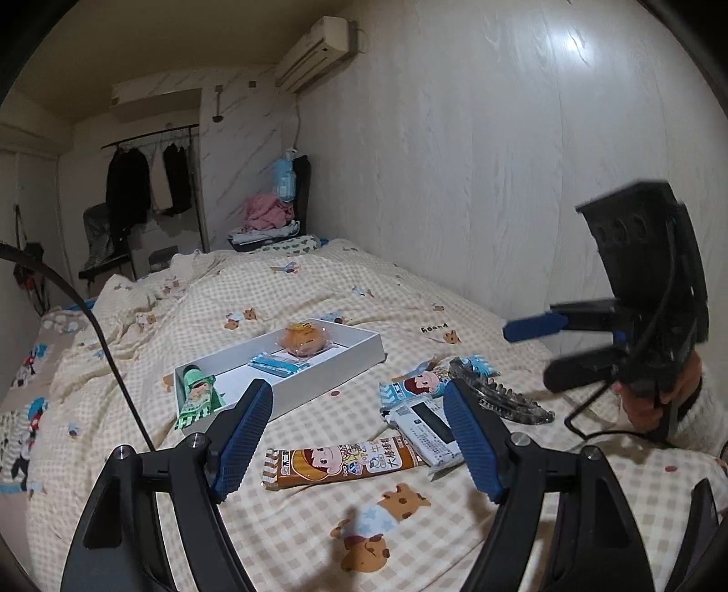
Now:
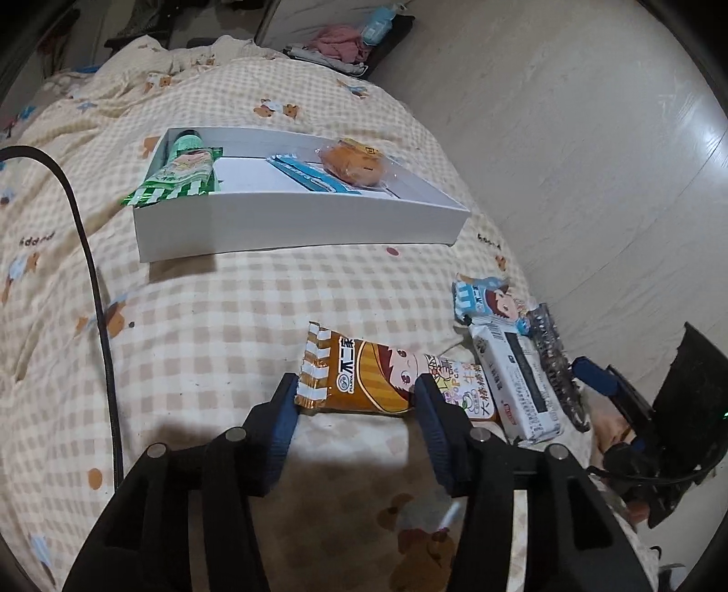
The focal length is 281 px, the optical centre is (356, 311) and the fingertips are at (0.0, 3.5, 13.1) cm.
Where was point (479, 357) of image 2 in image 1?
[398, 429]
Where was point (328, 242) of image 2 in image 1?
[293, 407]
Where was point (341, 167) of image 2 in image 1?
[294, 348]
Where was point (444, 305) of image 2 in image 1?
[373, 408]
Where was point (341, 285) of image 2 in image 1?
[299, 429]
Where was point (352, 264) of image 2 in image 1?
[306, 414]
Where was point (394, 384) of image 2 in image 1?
[315, 465]
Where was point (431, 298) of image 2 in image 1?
[360, 409]
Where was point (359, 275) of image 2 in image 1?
[310, 418]
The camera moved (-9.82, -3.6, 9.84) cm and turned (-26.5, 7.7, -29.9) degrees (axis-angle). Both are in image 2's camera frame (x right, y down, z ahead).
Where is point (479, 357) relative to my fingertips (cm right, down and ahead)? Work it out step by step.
Same point in image 1: (398, 429)
Lens distortion: too large to triangulate
Depth ≈ 15.5 cm
Right of the camera ≈ 7.4 cm
Down from the camera ≈ 2.8 cm
Offset = (right, down, depth) - fingertips = (7.4, 2.8, 15.5) - (0.0, 3.5, 13.1) = (7.4, -0.7, 2.4) cm
Is that point where the fingertips would close? no
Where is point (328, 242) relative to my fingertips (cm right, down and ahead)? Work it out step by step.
Same point in image 1: (293, 407)
Lens distortion: too large to triangulate
Depth ≈ 18.3 cm
Right of the camera = (x - centre x) × depth / focal length = (328 - 356) × 18.3 / 281 = -1.8 cm
Down from the camera = (y - centre y) × depth / focal length = (242 - 311) × 18.3 / 281 = -4.5 cm
Offset = (right, down, depth) - fingertips = (-1.8, -4.5, 18.3) - (0.0, 3.5, 13.1) = (-1.8, -8.0, 5.2) cm
Is that point where the fingertips would close? no
